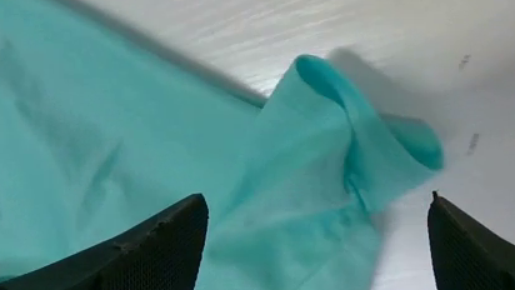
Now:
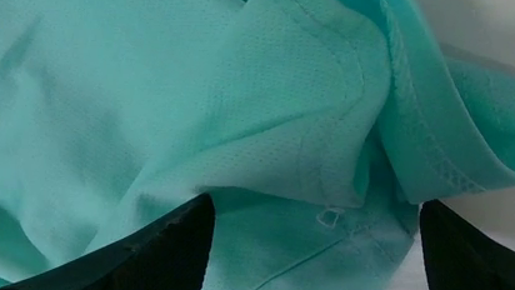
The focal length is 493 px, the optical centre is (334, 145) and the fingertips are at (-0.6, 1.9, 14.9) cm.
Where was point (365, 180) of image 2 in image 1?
[346, 202]
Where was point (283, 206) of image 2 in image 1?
[300, 229]
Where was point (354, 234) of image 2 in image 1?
[345, 242]
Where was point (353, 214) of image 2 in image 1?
[342, 228]
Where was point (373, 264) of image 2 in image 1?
[360, 262]
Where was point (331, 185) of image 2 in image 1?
[326, 210]
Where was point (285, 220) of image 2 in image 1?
[303, 239]
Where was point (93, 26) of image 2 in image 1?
[159, 141]
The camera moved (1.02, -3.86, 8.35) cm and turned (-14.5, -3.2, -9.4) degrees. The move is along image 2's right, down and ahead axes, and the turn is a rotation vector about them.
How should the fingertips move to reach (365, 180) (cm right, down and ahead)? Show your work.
Match in image 1: (346, 202)
Lens distortion: small
Without the rotation = (346, 202) rotated by (14.5, 3.2, 9.4) degrees = (374, 81)
Shift in y = 81 − 180 = -99 px
Pixels from centre = 81 − 145 = -64 px
Depth = (focal length × move down − pixels from centre × move ahead) ÷ shift = (493 × (-3.86) − (-64) × 8.35) ÷ (-99) = (-1902.98 − (-534.4)) ÷ (-99) = -1368.58 ÷ (-99) = 13.8 cm
Right of the camera = (x − centre x) × depth ÷ focal length = (365 − 334) × 13.8 ÷ 493 = 0.9 cm
Down from the camera = (y − centre y) × depth ÷ focal length = (180 − 145) × 13.8 ÷ 493 = 1.0 cm
From the fingertips = (right, down, depth) − fingertips = (0.9, 1.0, 13.8) − (-0.6, 1.9, 14.9) = (1.5, -0.9, -1.1) cm
Between the fingers? maybe
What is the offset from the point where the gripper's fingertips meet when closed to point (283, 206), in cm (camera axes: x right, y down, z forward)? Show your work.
Match in image 1: (300, 229)
Lens distortion: small
Without the rotation = (300, 229) rotated by (14.5, 3.2, 9.4) degrees = (325, 99)
Shift in y = 99 − 206 = -107 px
Pixels from centre = 99 − 145 = -46 px
Depth = (focal length × move down − pixels from centre × move ahead) ÷ shift = (493 × (-3.86) − (-46) × 8.35) ÷ (-107) = (-1902.98 − (-384.1)) ÷ (-107) = -1518.88 ÷ (-107) = 14.2 cm
Right of the camera = (x − centre x) × depth ÷ focal length = (283 − 334) × 14.2 ÷ 493 = -1.5 cm
Down from the camera = (y − centre y) × depth ÷ focal length = (206 − 145) × 14.2 ÷ 493 = 1.8 cm
From the fingertips = (right, down, depth) − fingertips = (-1.5, 1.8, 14.2) − (-0.6, 1.9, 14.9) = (-0.9, -0.1, -0.7) cm
Between the fingers? yes
